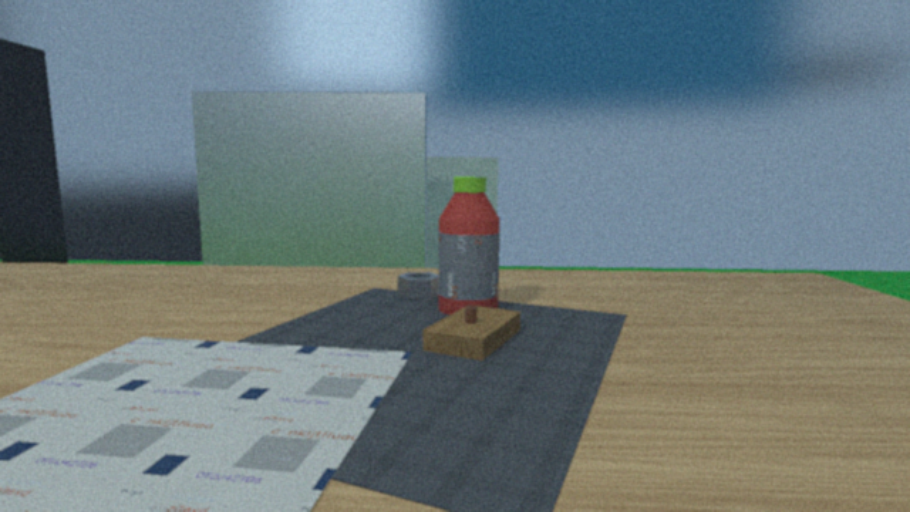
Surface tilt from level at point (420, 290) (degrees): 90 deg
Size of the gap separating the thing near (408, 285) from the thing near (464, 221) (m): 0.022 m
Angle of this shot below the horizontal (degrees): 9 deg
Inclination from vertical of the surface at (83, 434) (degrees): 90 deg
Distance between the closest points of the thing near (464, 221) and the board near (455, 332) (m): 0.018 m
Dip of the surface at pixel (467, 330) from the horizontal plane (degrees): 3 deg
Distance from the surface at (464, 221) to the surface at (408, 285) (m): 0.106 m
